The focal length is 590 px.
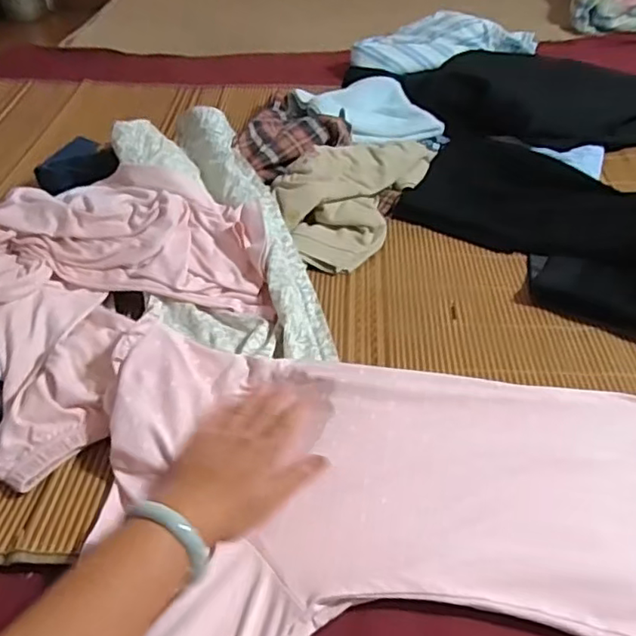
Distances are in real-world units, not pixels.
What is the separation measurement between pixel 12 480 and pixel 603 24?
55.95 inches

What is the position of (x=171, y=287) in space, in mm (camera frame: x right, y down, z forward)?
(-168, -35, 674)

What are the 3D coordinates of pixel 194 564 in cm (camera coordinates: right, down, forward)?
(-8.8, 17.6, 41.9)

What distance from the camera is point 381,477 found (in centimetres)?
51.0

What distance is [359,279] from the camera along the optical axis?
2.425 feet

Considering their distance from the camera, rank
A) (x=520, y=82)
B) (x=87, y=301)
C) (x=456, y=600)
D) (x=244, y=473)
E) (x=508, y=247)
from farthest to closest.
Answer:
(x=520, y=82) → (x=508, y=247) → (x=87, y=301) → (x=244, y=473) → (x=456, y=600)

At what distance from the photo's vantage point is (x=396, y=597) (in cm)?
43.6

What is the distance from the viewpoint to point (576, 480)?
0.510 meters

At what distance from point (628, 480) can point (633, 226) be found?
1.089 ft

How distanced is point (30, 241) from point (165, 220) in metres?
0.160

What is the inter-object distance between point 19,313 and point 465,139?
70.0 centimetres

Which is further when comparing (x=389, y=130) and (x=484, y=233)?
(x=389, y=130)

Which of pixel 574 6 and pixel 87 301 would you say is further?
pixel 574 6

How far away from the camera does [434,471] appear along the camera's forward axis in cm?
51.2

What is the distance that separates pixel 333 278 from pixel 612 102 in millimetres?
567

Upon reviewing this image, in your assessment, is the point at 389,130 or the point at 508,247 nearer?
the point at 508,247

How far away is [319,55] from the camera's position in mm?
1362

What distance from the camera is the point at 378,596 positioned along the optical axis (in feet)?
1.433

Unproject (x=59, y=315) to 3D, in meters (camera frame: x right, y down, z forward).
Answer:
(-0.281, -0.003, 0.640)

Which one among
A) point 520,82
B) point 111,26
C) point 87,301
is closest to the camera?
point 87,301

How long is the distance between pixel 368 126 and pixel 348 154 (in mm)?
149

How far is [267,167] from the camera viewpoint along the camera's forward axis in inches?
33.18

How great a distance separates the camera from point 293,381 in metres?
0.593
